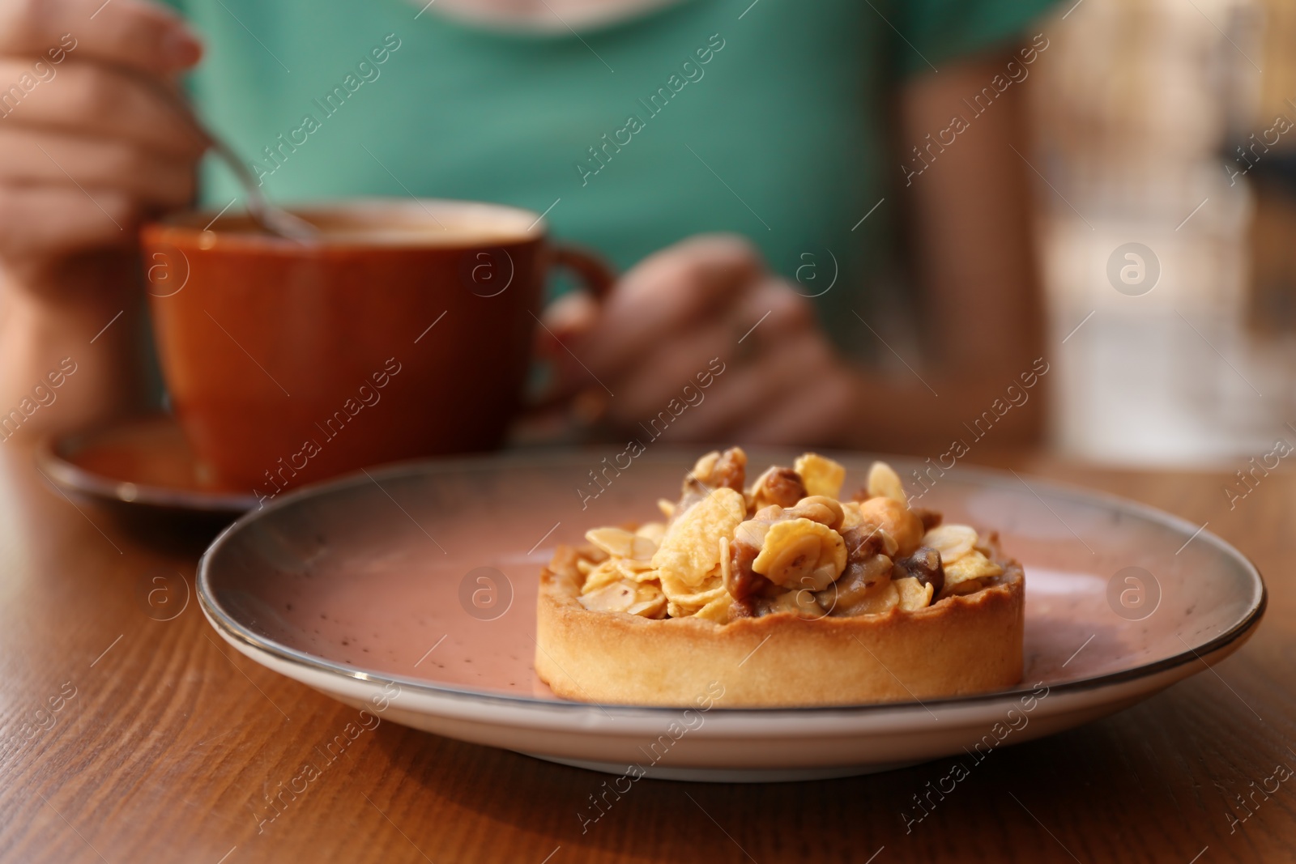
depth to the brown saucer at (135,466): 52 cm
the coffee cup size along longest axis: 12 cm
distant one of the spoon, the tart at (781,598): The spoon
